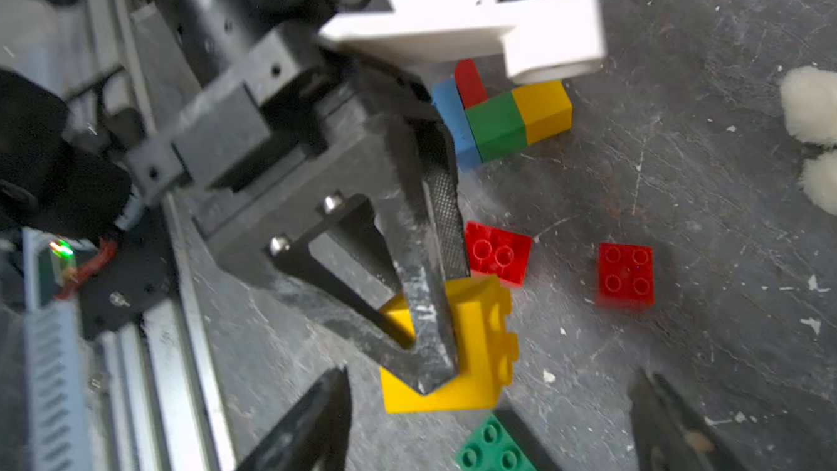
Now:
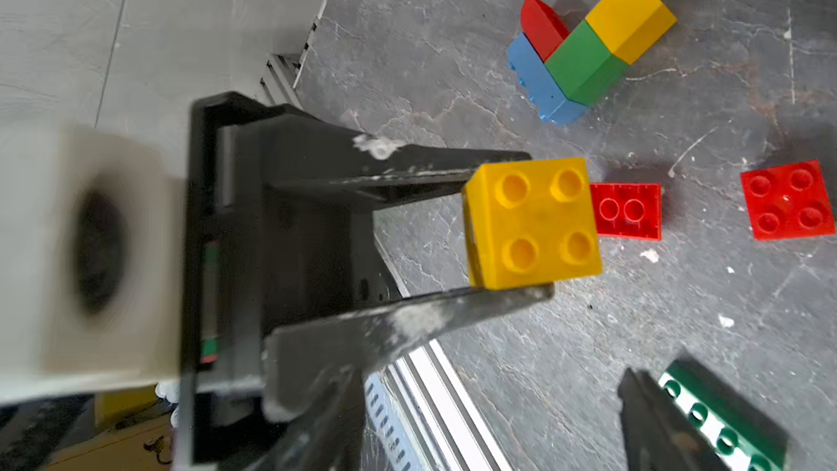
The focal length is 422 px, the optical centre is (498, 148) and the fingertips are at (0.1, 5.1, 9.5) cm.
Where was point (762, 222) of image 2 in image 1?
[609, 282]
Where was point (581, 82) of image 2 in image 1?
[491, 137]
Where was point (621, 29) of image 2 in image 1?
[535, 111]
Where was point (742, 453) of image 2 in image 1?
out of view
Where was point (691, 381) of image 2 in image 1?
[507, 429]
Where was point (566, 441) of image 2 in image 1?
out of view
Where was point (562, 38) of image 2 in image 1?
[485, 98]
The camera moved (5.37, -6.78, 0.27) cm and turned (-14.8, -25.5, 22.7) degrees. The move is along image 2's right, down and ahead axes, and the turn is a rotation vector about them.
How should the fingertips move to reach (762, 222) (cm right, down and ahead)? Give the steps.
Match in image 1: (609, 282)
Lens distortion: small
Without the rotation = (609, 282) rotated by (14.8, 25.5, -22.7) degrees = (877, 82)
Shift in y = 82 − 222 = -140 px
Pixels from centre = 82 − 148 = -66 px
Depth = (focal length × move down − pixels from centre × move ahead) / shift = (422 × (-6.78) − (-66) × 0.27) / (-140) = (-2861.16 − (-17.82)) / (-140) = -2843.34 / (-140) = 20.3 cm
Right of the camera ≈ 12.8 cm
Down from the camera ≈ 3.3 cm
Offset = (right, down, depth) − fingertips = (12.8, 3.3, 20.3) − (0.1, 5.1, 9.5) = (12.7, -1.8, 10.8) cm
Would closing now pinch that exact spot? no
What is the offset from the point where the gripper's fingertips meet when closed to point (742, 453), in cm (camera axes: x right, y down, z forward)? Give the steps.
Match in image 1: out of view, so can't triangulate
Estimated depth ≈ 21.5 cm
Right of the camera ≈ 12.5 cm
Down from the camera ≈ 14.5 cm
Offset = (right, down, depth) − fingertips = (12.5, 14.5, 21.5) − (0.1, 5.1, 9.5) = (12.4, 9.4, 12.0) cm
Would closing now pinch that exact spot? no
